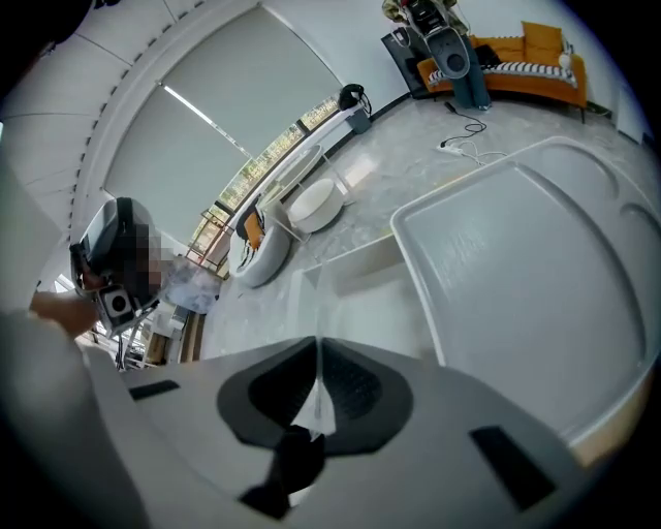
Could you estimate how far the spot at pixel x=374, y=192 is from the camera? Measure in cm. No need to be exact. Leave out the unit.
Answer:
107
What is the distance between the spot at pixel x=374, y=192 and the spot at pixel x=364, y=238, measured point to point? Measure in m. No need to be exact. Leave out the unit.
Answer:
0.42
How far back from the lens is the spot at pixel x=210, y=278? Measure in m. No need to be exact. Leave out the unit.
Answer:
2.14
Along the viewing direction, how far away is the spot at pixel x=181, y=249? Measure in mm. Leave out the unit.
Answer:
2168
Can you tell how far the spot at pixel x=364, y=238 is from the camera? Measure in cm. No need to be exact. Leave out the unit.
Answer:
93
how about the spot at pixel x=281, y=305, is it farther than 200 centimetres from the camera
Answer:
no
